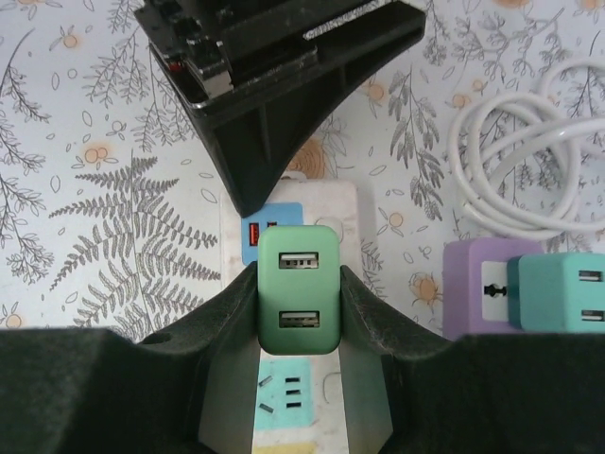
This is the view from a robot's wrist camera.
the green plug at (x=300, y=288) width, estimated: 3 centimetres
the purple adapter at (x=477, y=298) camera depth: 21 centimetres
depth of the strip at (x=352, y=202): 21 centimetres
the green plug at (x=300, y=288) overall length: 4 centimetres
